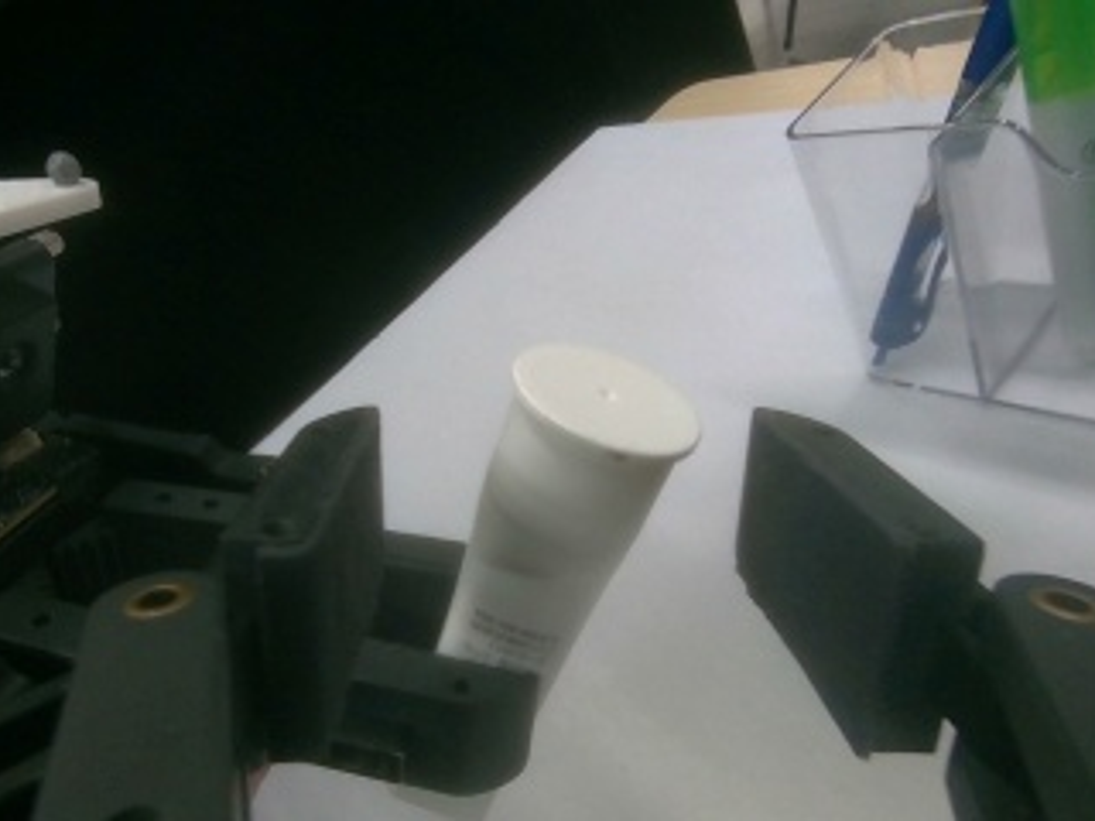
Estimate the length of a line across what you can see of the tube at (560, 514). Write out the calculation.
Actual size ≈ 2.2 cm
Endpoints: (483, 486), (631, 540)
Size in the image = sqrt((631 - 483)^2 + (540 - 486)^2) = 158 px
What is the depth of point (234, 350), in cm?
103.6
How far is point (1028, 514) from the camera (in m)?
0.21
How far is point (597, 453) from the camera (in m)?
0.09
